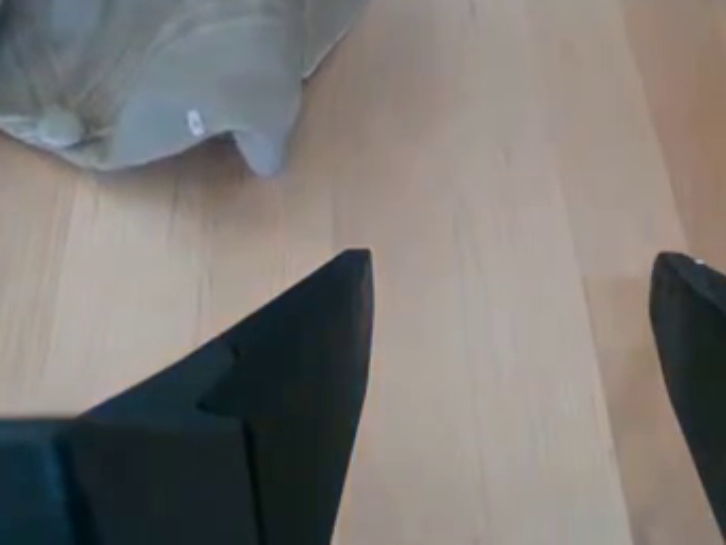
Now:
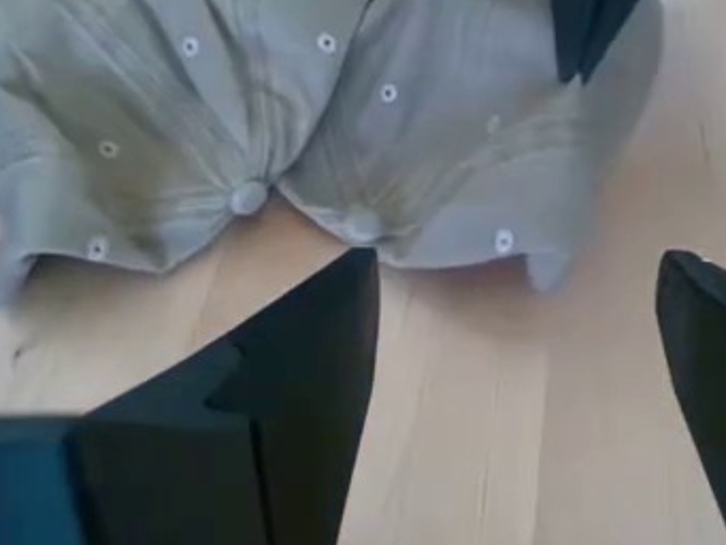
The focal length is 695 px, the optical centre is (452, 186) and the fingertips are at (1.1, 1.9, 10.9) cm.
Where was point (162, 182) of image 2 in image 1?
out of view
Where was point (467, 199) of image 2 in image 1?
[154, 81]
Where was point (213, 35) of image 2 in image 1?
out of view
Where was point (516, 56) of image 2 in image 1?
out of view
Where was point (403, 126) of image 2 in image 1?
[105, 13]
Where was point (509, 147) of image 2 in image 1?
[194, 20]
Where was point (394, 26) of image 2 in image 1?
out of view
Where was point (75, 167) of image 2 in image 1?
out of view
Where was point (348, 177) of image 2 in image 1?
[44, 79]
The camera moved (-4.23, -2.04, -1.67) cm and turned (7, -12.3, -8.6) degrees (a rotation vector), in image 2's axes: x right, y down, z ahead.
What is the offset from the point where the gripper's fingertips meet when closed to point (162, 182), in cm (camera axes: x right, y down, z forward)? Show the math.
Same point in image 1: out of view, so can't triangulate
Estimated depth ≈ 30.2 cm
Right of the camera = (x - centre x) × depth / focal length = (162 - 452) × 30.2 / 695 = -12.6 cm
Down from the camera = (y - centre y) × depth / focal length = (182 - 186) × 30.2 / 695 = -0.2 cm
Offset = (right, down, depth) - fingertips = (-12.6, -0.2, 30.2) - (1.1, 1.9, 10.9) = (-13.7, -2.1, 19.3) cm
Would closing now pinch that exact spot? no
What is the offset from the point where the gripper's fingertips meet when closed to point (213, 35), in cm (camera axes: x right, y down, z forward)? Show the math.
Same point in image 1: out of view, so can't triangulate
Estimated depth ≈ 30.2 cm
Right of the camera = (x - centre x) × depth / focal length = (213 - 452) × 30.2 / 695 = -10.4 cm
Down from the camera = (y - centre y) × depth / focal length = (35 - 186) × 30.2 / 695 = -6.6 cm
Offset = (right, down, depth) - fingertips = (-10.4, -6.6, 30.2) - (1.1, 1.9, 10.9) = (-11.5, -8.5, 19.3) cm
Would closing now pinch that exact spot? no
